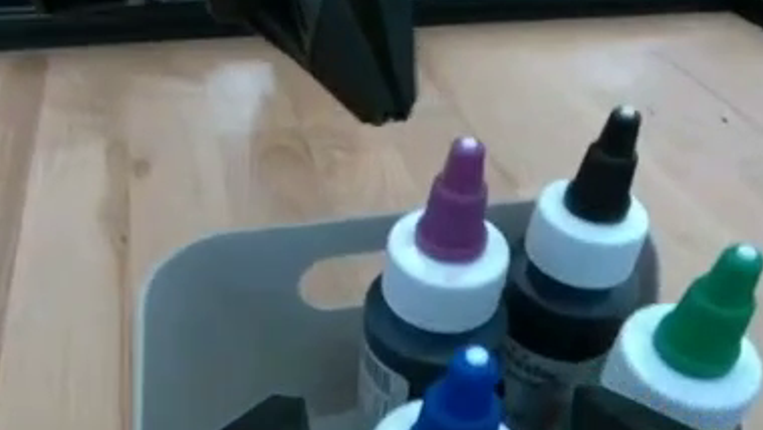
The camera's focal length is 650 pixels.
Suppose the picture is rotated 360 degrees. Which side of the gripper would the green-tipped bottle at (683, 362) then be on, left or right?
right
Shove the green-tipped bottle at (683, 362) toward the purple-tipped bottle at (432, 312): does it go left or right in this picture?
left
